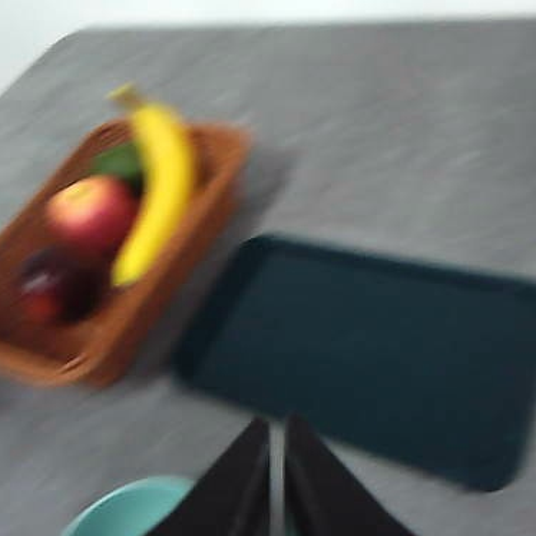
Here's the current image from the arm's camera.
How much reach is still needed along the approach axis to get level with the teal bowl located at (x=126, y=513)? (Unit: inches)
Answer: About 8.6 in
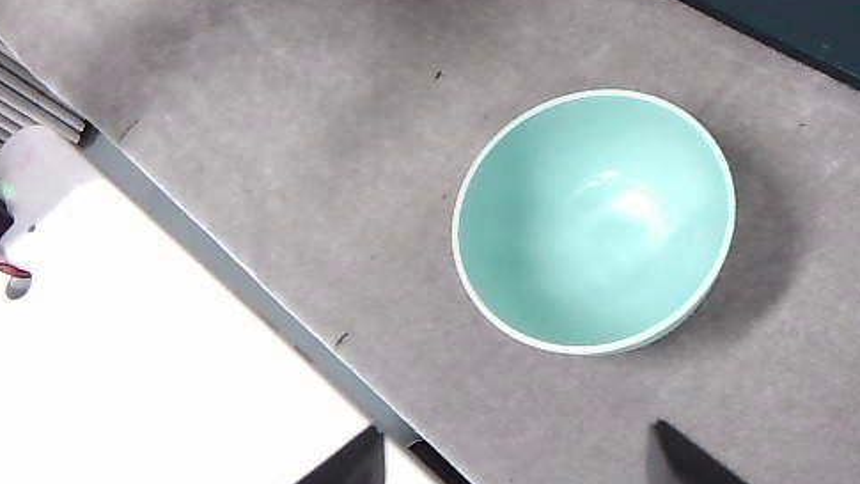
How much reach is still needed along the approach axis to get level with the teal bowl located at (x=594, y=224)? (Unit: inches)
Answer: About 10.2 in
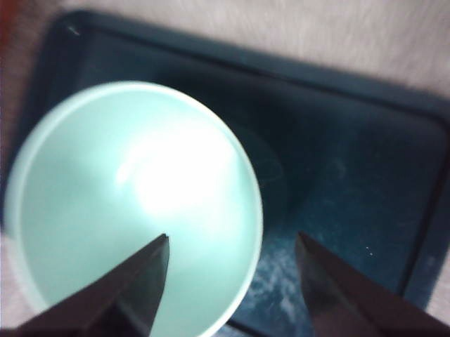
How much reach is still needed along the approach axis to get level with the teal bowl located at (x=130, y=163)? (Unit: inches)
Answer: About 2.9 in
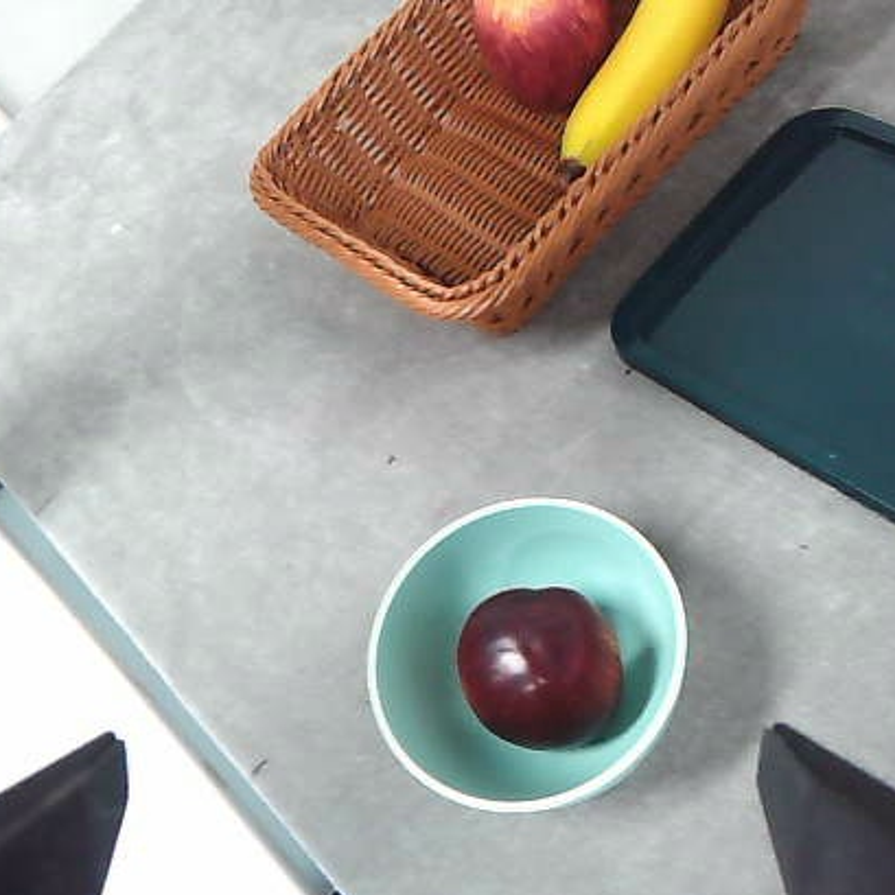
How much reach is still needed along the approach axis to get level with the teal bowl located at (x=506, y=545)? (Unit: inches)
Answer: About 10.4 in
